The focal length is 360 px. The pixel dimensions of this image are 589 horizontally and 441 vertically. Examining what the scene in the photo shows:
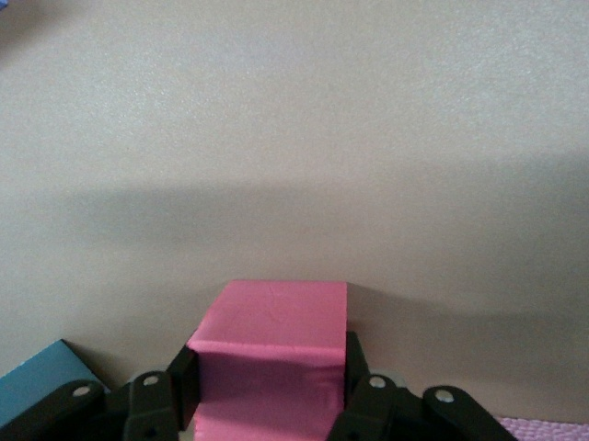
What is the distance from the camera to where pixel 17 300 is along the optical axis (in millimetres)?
212

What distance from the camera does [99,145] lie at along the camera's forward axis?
18.0 centimetres

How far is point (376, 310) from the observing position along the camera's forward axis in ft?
0.57

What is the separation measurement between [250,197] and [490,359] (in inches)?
5.52

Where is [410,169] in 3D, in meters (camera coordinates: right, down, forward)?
(0.050, -0.024, 0.157)

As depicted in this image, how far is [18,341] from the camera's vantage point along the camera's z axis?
219 millimetres

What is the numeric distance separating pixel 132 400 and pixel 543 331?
0.17 m

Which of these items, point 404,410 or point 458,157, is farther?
point 458,157

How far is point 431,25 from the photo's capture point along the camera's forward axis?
0.14 m

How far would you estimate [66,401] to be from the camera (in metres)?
0.10

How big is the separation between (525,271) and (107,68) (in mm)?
216

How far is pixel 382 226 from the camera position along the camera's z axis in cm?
16.5

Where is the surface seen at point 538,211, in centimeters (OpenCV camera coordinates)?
(10.4, -0.5, 15.2)

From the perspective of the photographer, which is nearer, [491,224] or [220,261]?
[491,224]

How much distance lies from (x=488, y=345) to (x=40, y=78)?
0.841ft

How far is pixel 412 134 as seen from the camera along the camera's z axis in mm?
154

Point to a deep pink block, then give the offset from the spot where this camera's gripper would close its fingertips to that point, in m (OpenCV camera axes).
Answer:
(271, 354), offset (0.002, -0.017, -0.041)

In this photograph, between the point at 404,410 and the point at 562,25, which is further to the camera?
the point at 562,25
